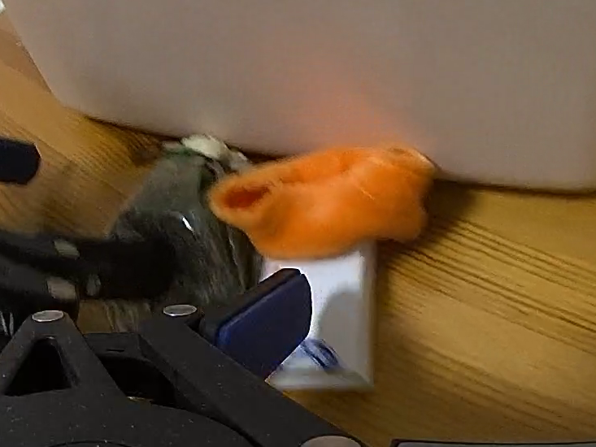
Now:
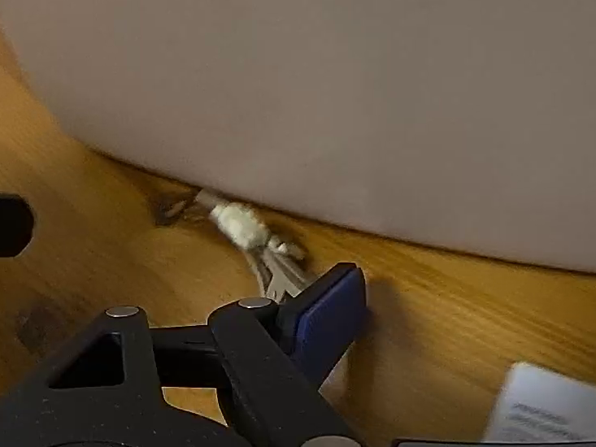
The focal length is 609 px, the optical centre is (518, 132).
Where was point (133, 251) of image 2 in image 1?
[120, 186]
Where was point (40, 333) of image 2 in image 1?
hidden
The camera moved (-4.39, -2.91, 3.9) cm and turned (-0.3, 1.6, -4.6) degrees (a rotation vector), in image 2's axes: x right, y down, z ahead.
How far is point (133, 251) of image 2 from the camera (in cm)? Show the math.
Same point in image 1: (120, 186)
Lens distortion: too large to triangulate
Depth by eye ~ 15.6 cm
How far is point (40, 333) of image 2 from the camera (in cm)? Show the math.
Same point in image 1: hidden, so can't triangulate
Depth by eye ~ 13.0 cm
